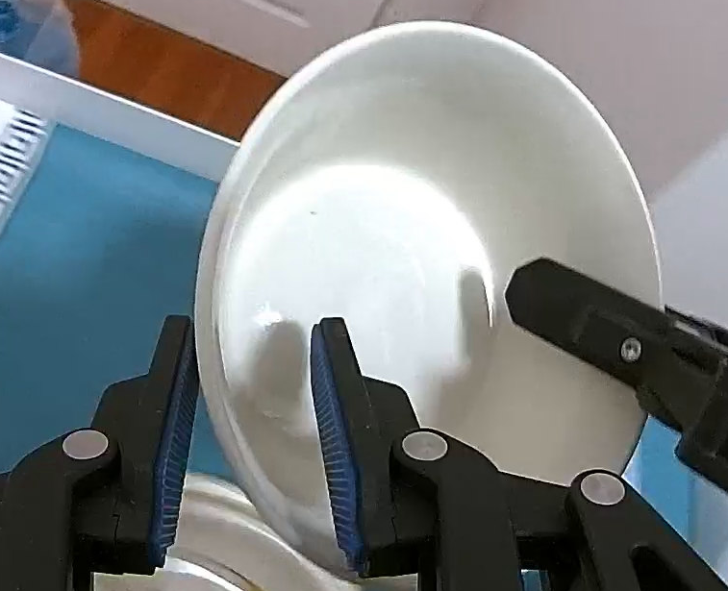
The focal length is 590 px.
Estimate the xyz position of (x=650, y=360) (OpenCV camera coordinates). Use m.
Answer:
(0.067, 0.017, 0.126)

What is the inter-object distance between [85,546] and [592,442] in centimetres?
12.3

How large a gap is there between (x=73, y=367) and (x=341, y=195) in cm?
21.6

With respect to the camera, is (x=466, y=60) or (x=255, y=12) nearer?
(x=466, y=60)

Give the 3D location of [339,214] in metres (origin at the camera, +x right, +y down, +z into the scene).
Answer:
(-0.006, -0.021, 0.156)

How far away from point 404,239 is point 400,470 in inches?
3.62

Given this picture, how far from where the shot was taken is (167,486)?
78 millimetres

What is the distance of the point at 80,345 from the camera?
30.1 cm

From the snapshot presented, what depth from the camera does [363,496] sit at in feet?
0.255

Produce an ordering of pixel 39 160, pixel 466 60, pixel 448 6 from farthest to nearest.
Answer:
pixel 448 6, pixel 39 160, pixel 466 60

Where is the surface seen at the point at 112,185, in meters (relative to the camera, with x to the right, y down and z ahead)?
(-0.159, -0.068, 0.347)

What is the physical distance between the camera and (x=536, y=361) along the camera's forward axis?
15.8 cm

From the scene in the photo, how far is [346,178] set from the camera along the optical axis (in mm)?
155

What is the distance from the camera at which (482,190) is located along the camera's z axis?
0.534ft

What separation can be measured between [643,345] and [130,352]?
271mm

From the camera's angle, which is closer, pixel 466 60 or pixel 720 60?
pixel 466 60

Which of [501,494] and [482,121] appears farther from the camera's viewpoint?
[482,121]

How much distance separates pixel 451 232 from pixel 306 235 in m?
0.043

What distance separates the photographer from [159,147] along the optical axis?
1.160ft

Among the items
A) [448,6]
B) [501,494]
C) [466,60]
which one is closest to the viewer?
[501,494]

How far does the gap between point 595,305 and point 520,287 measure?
0.024m

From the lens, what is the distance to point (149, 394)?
91mm

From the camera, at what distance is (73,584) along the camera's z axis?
5.6cm
